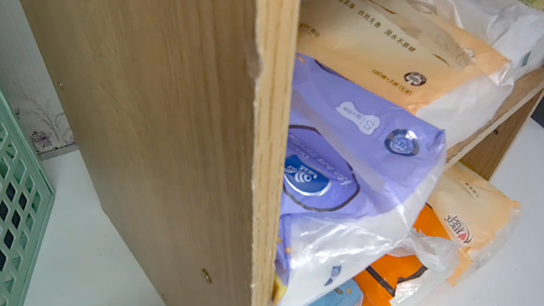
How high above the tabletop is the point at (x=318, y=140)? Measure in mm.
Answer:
228
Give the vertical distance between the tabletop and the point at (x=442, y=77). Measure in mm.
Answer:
224
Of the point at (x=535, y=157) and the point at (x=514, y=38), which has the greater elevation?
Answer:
point at (x=514, y=38)
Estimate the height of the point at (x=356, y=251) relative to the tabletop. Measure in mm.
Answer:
208
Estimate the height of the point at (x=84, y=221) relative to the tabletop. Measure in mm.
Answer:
0
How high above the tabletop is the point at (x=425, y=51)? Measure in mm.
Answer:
227
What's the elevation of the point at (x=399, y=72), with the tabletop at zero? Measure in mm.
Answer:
224
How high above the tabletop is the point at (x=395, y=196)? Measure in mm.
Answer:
221
